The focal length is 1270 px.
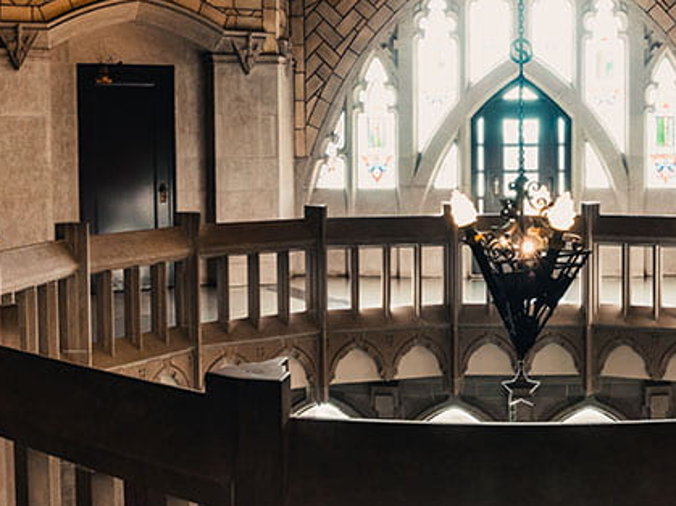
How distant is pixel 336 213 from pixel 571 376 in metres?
4.90

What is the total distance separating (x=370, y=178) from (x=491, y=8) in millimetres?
2174

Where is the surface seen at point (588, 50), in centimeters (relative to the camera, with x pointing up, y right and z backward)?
(210, 258, -1288)

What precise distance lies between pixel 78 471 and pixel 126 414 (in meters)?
0.34

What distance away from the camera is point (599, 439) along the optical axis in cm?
266

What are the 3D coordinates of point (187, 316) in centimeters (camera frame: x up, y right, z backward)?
(-39, -90, -801)

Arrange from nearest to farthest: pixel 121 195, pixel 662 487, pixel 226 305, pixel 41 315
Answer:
1. pixel 662 487
2. pixel 41 315
3. pixel 226 305
4. pixel 121 195

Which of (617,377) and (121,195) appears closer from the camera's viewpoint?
(617,377)

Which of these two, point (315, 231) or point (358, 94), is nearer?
point (315, 231)

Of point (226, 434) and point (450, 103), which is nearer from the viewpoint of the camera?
point (226, 434)

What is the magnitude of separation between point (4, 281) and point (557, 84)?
802 cm

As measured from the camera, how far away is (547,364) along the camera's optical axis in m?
8.70

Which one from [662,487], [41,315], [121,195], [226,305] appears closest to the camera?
[662,487]

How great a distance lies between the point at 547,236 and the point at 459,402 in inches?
108

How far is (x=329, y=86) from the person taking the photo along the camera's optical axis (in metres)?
13.0

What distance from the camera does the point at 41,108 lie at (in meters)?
11.0

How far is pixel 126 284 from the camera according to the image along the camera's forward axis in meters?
7.68

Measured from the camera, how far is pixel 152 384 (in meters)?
3.15

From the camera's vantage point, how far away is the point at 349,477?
2771 mm

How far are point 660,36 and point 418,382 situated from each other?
5467mm

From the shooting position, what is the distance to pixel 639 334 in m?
8.53

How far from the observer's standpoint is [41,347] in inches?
265

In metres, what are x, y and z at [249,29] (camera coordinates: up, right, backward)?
(2.08, -0.81, -11.99)
